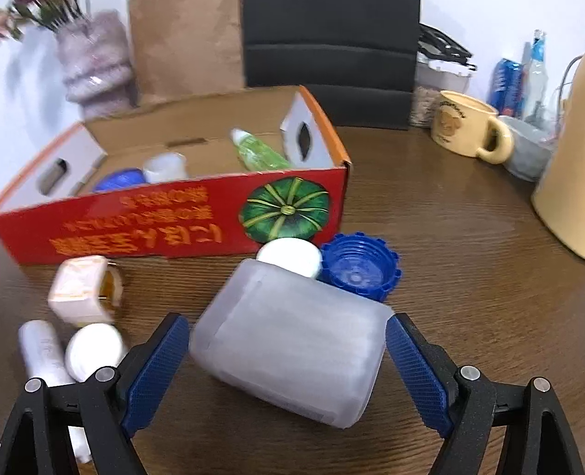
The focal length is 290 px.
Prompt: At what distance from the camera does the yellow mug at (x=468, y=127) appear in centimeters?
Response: 31.6

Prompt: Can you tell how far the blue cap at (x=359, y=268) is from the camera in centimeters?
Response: 17.5

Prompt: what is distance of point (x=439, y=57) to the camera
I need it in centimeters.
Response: 31.9

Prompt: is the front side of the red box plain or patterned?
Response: patterned

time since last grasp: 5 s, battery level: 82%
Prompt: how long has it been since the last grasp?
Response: it's been 5 seconds since the last grasp.

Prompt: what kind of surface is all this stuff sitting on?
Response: a dark wooden table

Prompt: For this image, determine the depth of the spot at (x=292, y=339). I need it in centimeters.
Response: 11.6

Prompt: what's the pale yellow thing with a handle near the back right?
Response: a mug

